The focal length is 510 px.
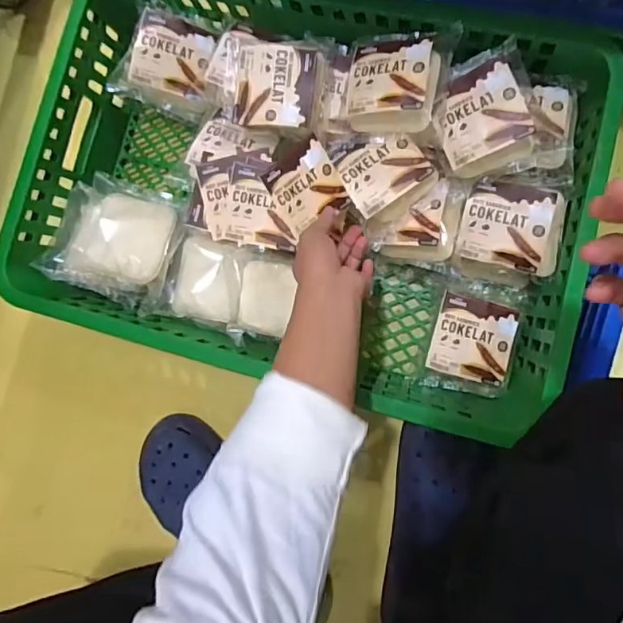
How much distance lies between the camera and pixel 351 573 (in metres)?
0.653

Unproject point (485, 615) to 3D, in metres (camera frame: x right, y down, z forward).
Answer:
(0.148, 0.248, 0.447)

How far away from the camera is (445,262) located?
1.761 feet

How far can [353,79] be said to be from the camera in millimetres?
512

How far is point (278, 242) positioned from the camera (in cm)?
58.7

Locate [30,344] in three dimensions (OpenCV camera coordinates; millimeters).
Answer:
(-383, 37, 749)

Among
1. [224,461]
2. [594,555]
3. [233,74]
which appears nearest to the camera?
[224,461]

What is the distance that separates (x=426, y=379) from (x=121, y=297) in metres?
0.378

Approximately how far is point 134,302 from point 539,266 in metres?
0.469

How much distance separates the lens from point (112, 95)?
0.660m

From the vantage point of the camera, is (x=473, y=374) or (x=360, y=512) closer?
(x=473, y=374)

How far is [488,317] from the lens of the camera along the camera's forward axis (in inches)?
22.22

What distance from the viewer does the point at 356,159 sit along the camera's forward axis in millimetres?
528

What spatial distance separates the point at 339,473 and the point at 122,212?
406 mm

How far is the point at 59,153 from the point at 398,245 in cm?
41.7

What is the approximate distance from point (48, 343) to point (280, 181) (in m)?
0.420

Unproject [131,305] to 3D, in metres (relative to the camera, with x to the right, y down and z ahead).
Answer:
(-0.213, -0.012, 0.635)

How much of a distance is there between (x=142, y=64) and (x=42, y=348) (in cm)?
41.3

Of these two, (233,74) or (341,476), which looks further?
(233,74)

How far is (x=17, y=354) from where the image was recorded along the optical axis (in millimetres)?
748

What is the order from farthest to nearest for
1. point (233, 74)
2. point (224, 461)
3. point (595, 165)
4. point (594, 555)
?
point (233, 74) → point (595, 165) → point (594, 555) → point (224, 461)

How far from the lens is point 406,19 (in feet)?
1.640

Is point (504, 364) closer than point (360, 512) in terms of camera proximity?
Yes
